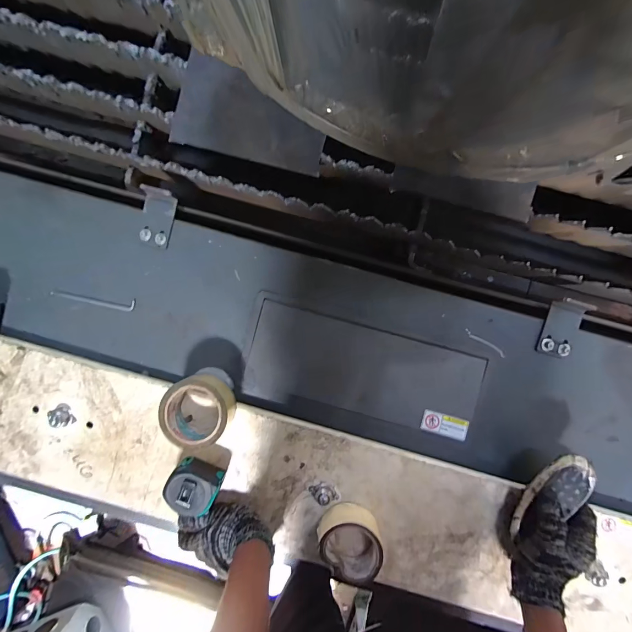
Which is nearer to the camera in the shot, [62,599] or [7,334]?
[7,334]

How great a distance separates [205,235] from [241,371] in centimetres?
22.7

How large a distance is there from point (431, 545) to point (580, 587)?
23.8 centimetres

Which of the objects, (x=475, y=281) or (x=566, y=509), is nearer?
(x=566, y=509)

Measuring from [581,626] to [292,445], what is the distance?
1.669 ft

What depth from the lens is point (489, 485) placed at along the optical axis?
0.519 meters

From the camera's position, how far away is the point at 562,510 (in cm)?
45.9

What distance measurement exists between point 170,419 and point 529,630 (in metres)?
0.546

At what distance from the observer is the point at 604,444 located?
53.7 centimetres

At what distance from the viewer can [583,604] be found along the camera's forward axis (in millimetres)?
516

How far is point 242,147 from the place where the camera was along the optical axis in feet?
1.714

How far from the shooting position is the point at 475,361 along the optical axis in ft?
1.745

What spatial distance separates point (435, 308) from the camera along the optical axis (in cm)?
53.5

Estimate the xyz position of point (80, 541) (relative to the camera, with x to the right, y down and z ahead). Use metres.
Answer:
(-0.936, 0.899, 1.349)

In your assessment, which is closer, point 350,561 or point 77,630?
point 350,561

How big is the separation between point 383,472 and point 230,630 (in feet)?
0.889

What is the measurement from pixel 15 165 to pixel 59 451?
1.605ft

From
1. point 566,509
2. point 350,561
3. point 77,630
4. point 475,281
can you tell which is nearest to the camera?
point 566,509

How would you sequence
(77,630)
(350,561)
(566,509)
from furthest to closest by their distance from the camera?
(77,630), (350,561), (566,509)

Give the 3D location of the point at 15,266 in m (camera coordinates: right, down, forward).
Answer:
(-0.510, -0.084, 0.575)

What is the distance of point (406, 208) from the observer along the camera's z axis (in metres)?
0.709

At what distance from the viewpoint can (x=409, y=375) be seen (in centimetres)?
53.6

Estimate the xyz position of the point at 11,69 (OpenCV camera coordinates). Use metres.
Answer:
(-0.488, -0.394, 0.543)
